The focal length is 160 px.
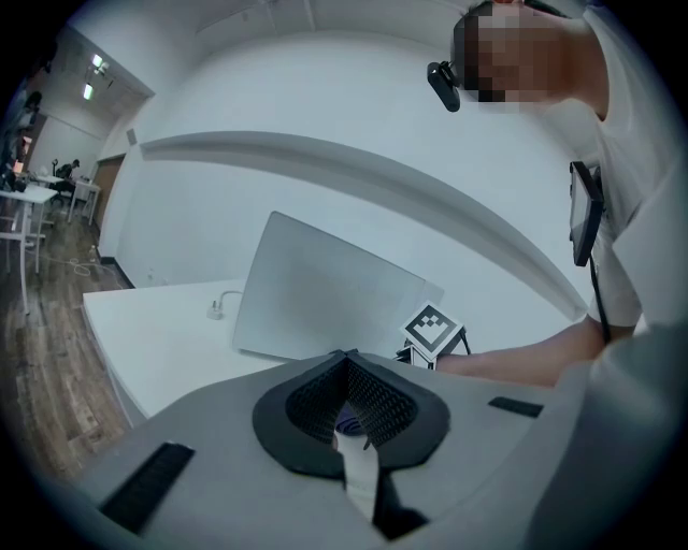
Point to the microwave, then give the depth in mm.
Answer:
[323,294], 285 mm

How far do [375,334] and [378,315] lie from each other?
4.8cm

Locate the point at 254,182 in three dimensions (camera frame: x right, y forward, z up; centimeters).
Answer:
(-55.5, 84.0, 56.5)

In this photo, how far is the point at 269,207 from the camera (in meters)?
0.838

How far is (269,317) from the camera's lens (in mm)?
258

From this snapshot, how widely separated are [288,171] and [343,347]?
3.152 ft

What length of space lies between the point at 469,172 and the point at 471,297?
661 mm

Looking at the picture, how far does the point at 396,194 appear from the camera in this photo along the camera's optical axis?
2.585 ft

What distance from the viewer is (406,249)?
2.609 ft

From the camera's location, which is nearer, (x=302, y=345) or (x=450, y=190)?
(x=302, y=345)

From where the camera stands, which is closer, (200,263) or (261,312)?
(261,312)

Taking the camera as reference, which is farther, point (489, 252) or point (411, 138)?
point (489, 252)

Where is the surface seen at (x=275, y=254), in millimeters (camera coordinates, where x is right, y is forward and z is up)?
(-109, 243, 31)

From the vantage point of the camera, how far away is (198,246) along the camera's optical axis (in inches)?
34.94

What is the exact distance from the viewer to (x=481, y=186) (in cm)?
59.3

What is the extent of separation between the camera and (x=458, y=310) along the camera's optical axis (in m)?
0.785

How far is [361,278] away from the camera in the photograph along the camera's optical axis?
1.004ft

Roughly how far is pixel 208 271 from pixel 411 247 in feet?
4.119
